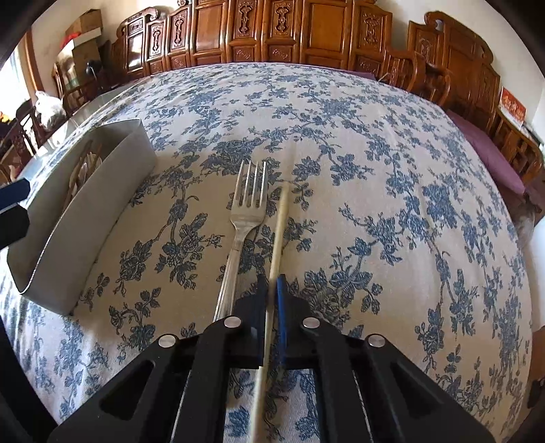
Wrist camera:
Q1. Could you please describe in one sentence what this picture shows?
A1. A robot gripper reaches over a table with a blue floral covering, where some utensils and a grey container lie, with carved wooden furniture behind.

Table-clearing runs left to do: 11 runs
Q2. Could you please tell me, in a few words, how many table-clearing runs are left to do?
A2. 11 runs left

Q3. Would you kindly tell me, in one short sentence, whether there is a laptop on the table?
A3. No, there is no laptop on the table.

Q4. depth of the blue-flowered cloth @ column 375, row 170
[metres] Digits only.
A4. 0.192

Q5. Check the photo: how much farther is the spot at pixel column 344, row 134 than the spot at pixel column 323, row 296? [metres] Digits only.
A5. 0.104

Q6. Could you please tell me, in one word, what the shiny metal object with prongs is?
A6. Fork

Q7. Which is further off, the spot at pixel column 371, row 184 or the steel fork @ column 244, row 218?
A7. spot at pixel column 371, row 184

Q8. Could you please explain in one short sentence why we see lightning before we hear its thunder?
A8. Light travels much faster through air than sound does.

